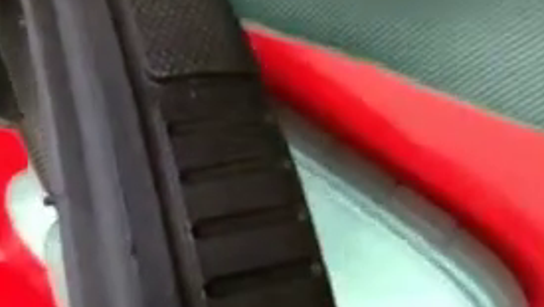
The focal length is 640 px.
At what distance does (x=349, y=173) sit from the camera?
236mm

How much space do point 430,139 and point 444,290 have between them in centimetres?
5.1

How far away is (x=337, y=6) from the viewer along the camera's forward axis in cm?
19.9

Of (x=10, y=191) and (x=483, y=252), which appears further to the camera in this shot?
(x=10, y=191)

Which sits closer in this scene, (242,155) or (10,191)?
(242,155)

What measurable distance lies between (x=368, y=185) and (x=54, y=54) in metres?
0.177

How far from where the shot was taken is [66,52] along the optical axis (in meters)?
0.068

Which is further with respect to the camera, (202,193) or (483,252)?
(483,252)

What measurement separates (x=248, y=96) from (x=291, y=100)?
183 mm

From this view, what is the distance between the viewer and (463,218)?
237mm

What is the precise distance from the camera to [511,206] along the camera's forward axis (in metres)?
0.226

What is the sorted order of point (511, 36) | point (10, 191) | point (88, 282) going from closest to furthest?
point (88, 282), point (511, 36), point (10, 191)

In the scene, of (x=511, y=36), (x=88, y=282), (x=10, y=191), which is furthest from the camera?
(x=10, y=191)

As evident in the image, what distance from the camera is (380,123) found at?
0.238 metres

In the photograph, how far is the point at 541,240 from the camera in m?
0.225

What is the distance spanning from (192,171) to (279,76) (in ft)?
0.618

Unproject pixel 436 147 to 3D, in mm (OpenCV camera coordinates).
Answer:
(54, -1, 230)

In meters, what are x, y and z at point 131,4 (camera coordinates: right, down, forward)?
(-0.015, -0.016, 0.068)

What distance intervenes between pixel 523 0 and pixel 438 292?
0.099 m

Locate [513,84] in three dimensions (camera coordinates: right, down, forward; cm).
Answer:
(6.2, -1.8, 18.7)

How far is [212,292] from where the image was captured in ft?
0.206

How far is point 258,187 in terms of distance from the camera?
0.068 meters
